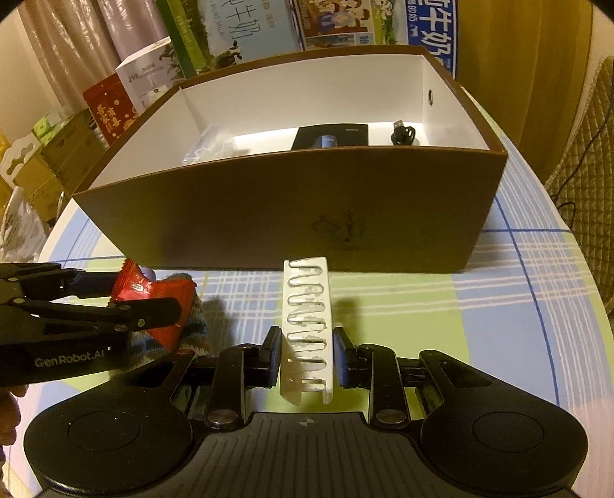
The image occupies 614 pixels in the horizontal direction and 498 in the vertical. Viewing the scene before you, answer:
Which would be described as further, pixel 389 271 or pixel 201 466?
pixel 389 271

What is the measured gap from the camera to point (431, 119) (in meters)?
0.291

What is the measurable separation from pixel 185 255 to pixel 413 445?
25.0cm

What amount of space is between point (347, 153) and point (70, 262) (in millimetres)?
433

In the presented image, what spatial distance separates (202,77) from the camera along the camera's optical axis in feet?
1.059

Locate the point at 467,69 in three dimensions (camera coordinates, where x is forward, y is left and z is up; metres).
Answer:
(0.452, -0.359, 0.438)

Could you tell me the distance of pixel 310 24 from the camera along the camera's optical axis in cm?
36.3

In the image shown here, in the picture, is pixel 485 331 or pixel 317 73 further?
pixel 317 73

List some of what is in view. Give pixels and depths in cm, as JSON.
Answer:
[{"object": "knitted cloth", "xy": [195, 326], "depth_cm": 19.9}, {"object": "red candy wrapper", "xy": [186, 295], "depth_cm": 19.5}, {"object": "white slotted rack", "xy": [309, 321], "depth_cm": 14.2}, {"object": "brown box", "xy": [288, 214], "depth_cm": 18.8}, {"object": "plastic bag", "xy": [207, 147], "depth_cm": 30.7}]

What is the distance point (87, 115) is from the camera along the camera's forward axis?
3.124 ft

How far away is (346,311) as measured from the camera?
221 mm

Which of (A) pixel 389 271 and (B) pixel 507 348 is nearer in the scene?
(B) pixel 507 348

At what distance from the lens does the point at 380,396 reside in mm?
65

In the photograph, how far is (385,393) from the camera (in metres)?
0.067

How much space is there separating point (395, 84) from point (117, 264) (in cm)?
42.2

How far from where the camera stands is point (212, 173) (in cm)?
16.4

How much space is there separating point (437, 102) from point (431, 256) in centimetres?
17.7

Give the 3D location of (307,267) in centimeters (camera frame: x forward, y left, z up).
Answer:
(16.0, -0.1, -0.2)
